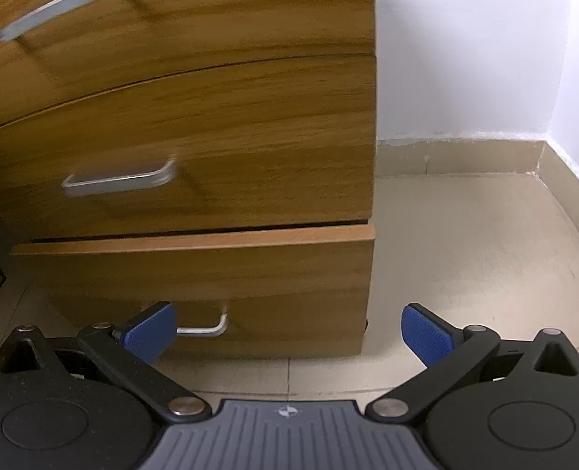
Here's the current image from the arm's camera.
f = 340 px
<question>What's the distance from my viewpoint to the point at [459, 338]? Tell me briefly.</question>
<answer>The point at [459, 338] sits about 4 inches away.</answer>
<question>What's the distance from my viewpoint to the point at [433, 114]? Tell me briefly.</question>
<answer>The point at [433, 114] sits about 27 inches away.</answer>
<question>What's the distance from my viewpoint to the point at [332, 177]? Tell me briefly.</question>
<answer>The point at [332, 177] sits about 11 inches away.</answer>
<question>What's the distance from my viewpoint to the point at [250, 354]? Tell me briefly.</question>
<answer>The point at [250, 354] sits about 18 inches away.</answer>
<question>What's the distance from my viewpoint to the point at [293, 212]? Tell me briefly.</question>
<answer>The point at [293, 212] sits about 12 inches away.</answer>
